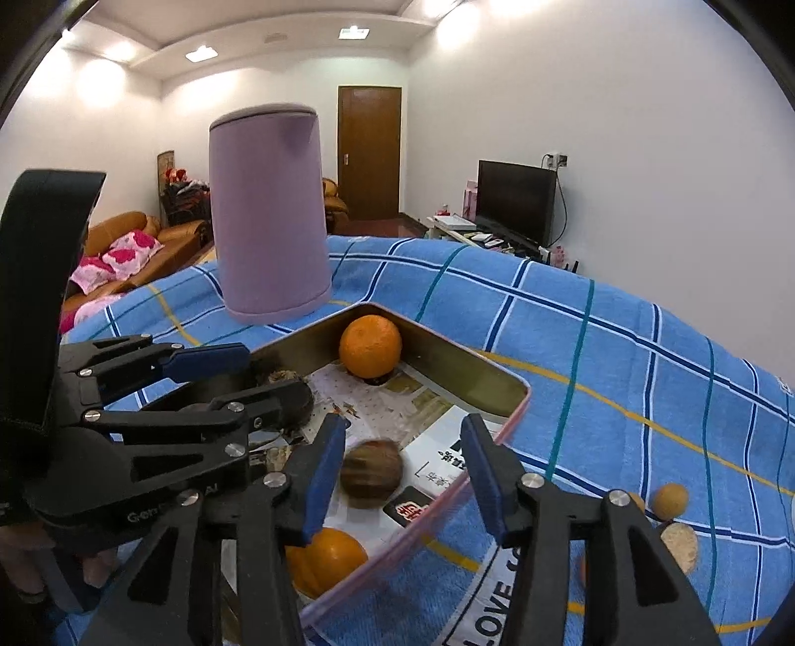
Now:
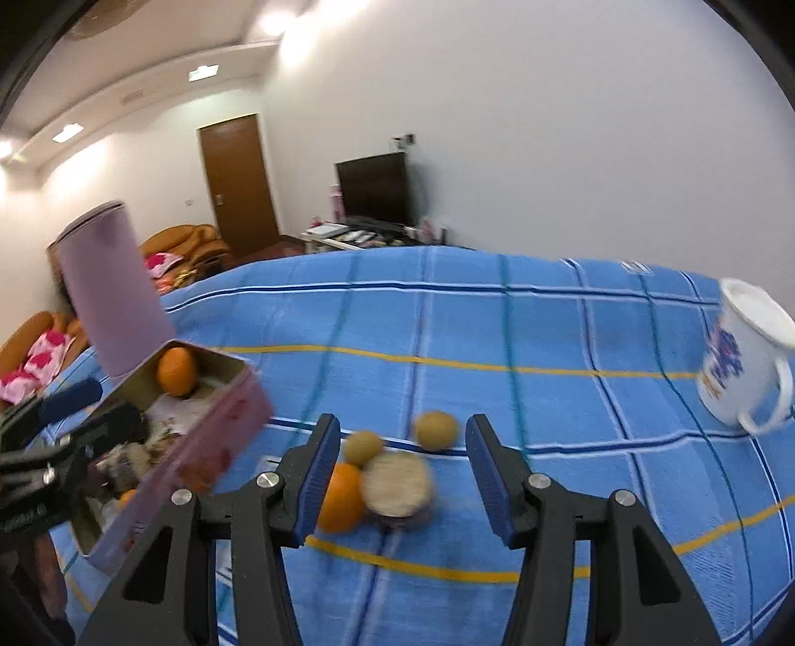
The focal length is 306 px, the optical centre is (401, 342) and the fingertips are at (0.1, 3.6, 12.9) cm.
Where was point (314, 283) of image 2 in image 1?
[546, 298]
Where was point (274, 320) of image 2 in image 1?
[500, 324]
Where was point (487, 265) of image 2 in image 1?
[700, 345]
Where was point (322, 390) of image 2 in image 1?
[564, 430]
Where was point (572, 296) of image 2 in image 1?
[749, 399]
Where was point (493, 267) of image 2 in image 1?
[705, 349]
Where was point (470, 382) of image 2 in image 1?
[681, 456]
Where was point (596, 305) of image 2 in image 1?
[760, 414]
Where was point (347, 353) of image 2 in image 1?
[586, 393]
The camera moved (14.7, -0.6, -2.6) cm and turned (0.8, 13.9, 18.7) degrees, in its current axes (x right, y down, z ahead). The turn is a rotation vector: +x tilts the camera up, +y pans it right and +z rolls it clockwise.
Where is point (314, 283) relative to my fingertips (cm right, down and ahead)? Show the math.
Same point in image 1: (546, 298)
Lens distortion: too large to triangulate
Depth ≈ 32.0 cm
Right of the camera ≈ -9.4 cm
Down from the camera ≈ -6.4 cm
From the fingertips = (right, down, depth) − fingertips = (-9.4, -6.4, 32.0) − (0.1, 3.6, 12.9) = (-9.5, -10.0, 19.1) cm
Would closing now pinch that exact spot? no
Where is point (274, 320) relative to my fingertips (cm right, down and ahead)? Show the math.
Same point in image 1: (500, 324)
Lens distortion: too large to triangulate
Depth ≈ 30.0 cm
Right of the camera ≈ -13.3 cm
Down from the camera ≈ -2.3 cm
From the fingertips = (right, down, depth) − fingertips = (-13.3, -2.3, 30.0) − (0.1, 3.6, 12.9) = (-13.4, -5.9, 17.1) cm
Would closing now pinch that exact spot? no
